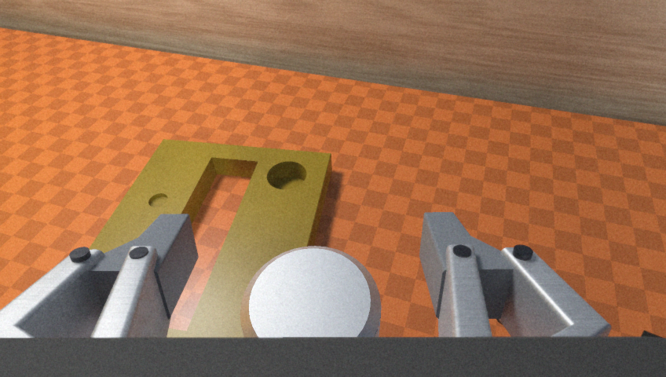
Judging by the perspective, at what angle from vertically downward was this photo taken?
Approximately 43°

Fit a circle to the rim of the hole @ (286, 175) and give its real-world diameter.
Approximately 3cm

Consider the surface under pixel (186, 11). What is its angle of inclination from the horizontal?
Approximately 90°

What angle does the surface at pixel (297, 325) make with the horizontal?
Approximately 0°

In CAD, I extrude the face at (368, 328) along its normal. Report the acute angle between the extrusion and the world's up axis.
Approximately 45°

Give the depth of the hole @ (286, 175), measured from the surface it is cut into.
Approximately 2cm

